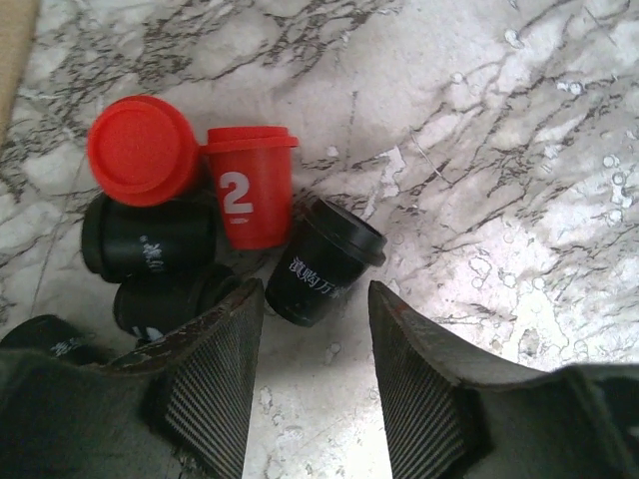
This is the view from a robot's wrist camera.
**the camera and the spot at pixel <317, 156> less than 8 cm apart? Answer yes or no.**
no

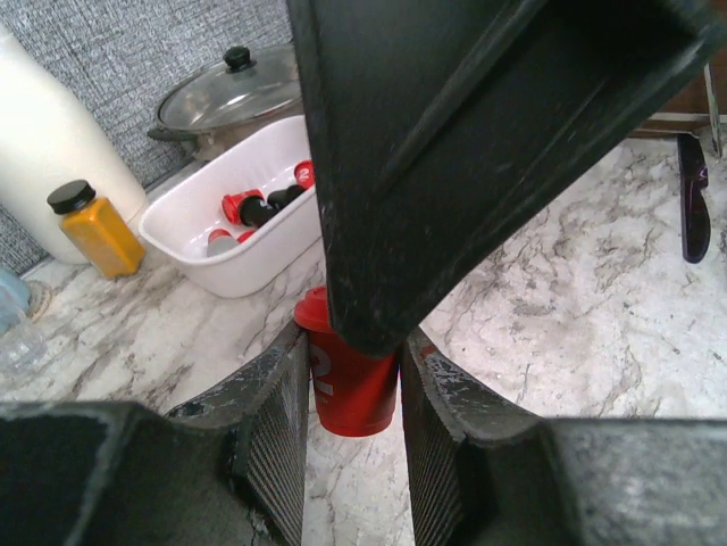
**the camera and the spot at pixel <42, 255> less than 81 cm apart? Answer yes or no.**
yes

